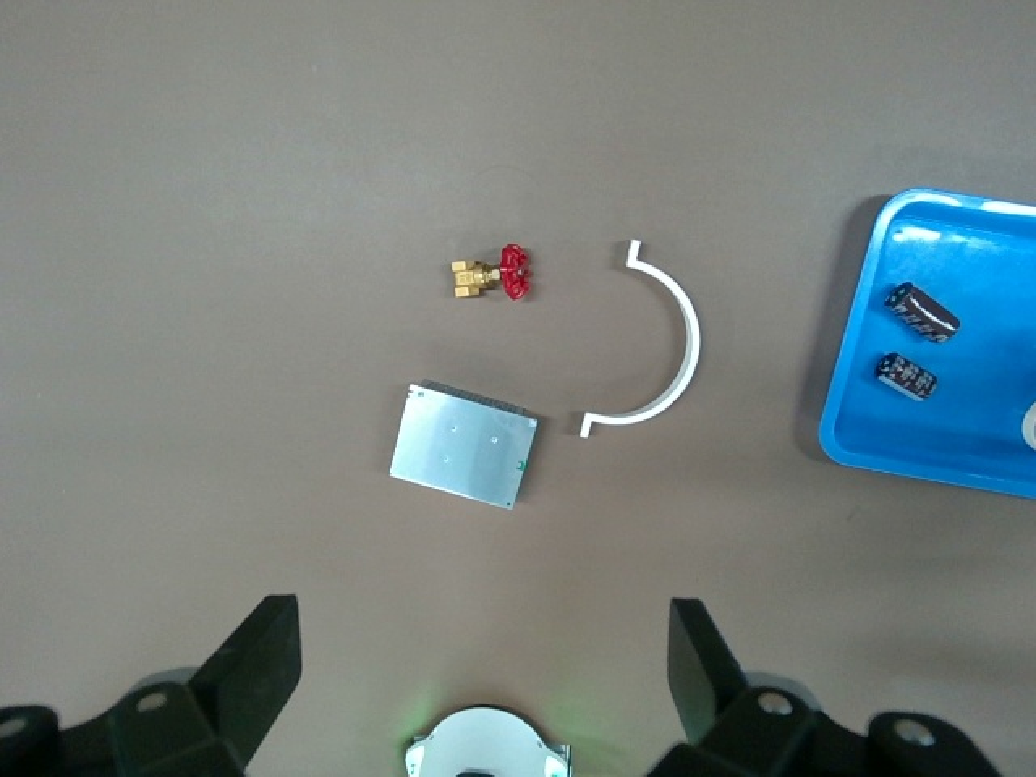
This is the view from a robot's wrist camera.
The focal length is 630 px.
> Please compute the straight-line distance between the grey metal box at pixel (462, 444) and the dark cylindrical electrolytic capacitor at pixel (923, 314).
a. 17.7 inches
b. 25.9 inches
a
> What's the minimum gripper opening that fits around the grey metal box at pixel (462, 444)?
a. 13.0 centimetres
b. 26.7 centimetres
a
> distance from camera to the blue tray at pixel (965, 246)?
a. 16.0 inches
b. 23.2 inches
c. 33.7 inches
b
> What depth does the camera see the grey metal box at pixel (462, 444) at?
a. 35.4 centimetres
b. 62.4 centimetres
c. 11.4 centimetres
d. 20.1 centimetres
b
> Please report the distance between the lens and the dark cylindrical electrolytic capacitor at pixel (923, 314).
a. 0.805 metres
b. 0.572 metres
b
